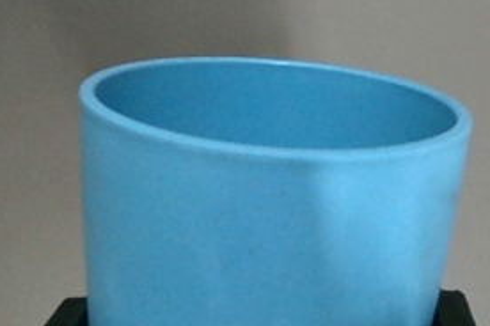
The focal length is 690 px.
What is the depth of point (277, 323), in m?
0.11
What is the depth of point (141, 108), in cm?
16.3
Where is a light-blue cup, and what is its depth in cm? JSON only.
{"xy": [272, 199], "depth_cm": 10.8}
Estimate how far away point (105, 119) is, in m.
0.12
